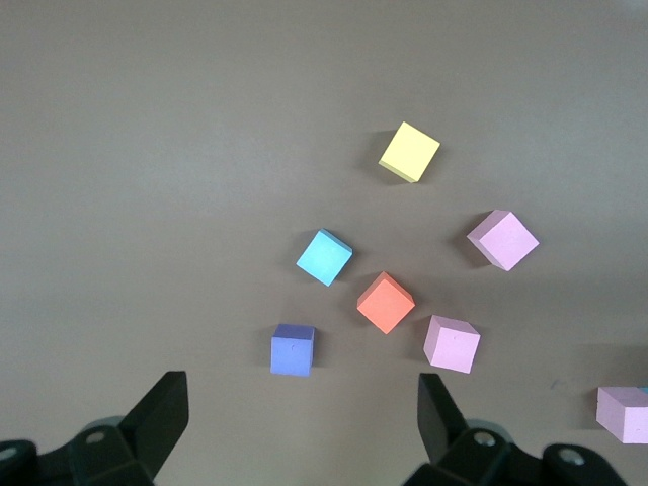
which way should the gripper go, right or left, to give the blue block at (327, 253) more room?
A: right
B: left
B
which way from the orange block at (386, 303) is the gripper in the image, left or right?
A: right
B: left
B
